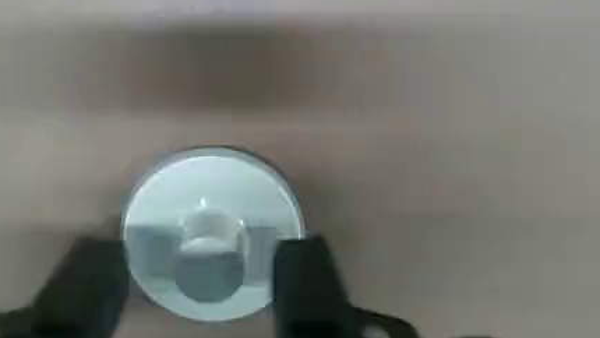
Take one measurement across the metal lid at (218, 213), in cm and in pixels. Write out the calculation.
Real size ≈ 5.9 cm
Edge pixels: (167, 308), (250, 155)
Size in the image = √((250 - 167)² + (308 - 155)²) = 174 px
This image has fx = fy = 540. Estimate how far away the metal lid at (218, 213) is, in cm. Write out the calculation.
Depth = focal length × real size / size in the image = 540 × 5.9 / 174 = 18.3 cm
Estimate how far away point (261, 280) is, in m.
0.178
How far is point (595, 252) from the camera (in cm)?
18.7
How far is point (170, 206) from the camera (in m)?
0.177
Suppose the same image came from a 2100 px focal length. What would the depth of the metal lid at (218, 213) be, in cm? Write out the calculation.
Depth = focal length × real size / size in the image = 2100 × 5.9 / 174 = 71.2 cm
